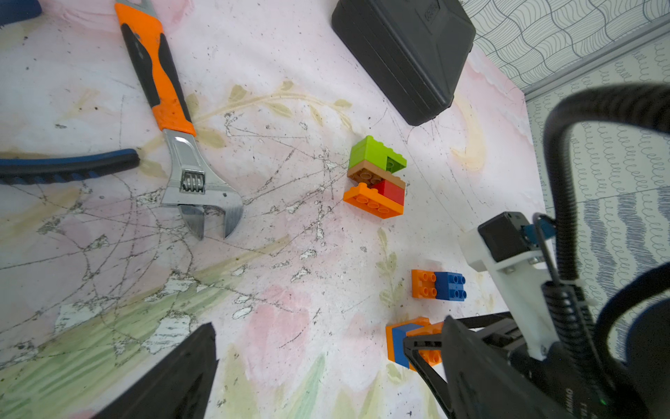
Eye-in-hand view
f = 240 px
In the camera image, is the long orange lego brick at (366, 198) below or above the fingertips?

Above.

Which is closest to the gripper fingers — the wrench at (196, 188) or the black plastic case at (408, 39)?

The wrench.

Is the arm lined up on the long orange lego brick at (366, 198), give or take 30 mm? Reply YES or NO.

NO.

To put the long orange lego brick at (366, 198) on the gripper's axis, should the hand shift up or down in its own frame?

Down.

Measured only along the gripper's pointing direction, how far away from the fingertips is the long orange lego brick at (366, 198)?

166 mm.

